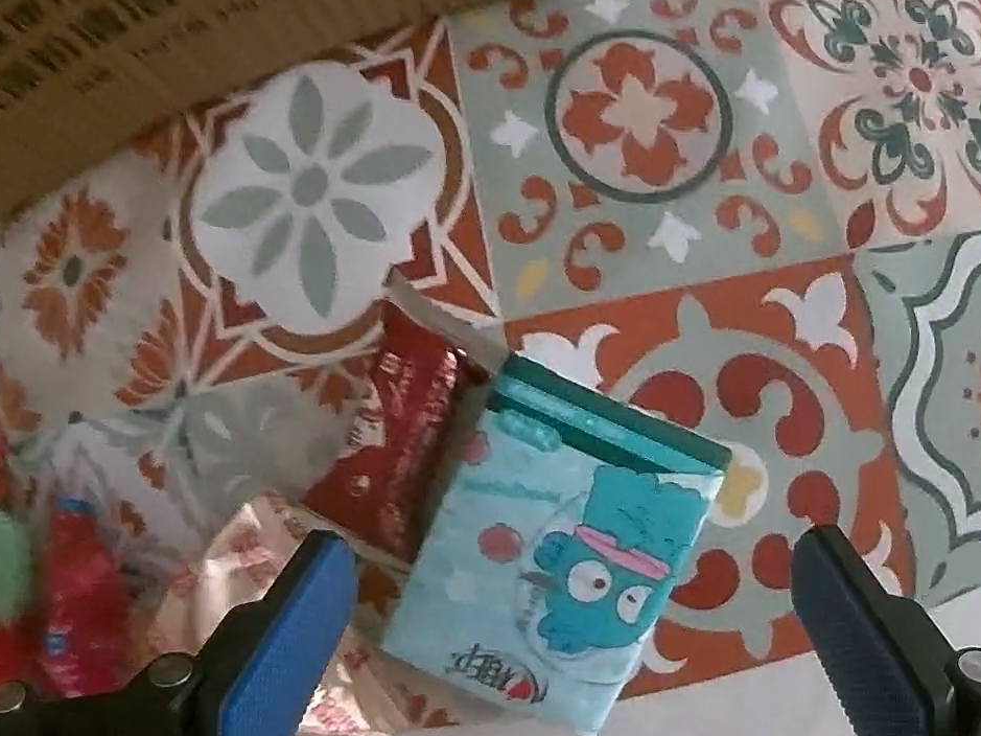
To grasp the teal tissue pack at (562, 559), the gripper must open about 2.1 inches.
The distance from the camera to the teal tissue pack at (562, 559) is 4.9 inches.
